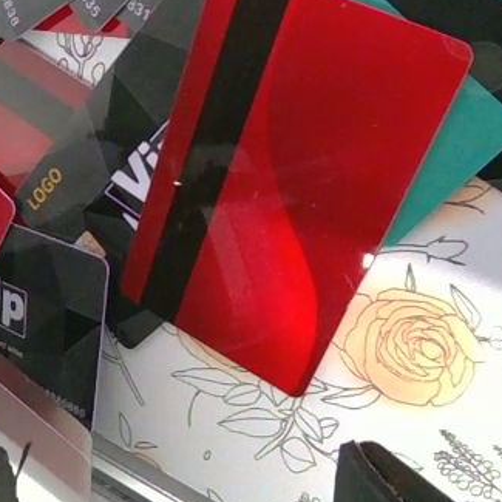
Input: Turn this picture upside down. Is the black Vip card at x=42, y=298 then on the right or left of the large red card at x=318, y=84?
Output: right
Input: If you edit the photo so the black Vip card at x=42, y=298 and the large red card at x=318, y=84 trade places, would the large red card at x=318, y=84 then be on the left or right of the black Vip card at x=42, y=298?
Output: left
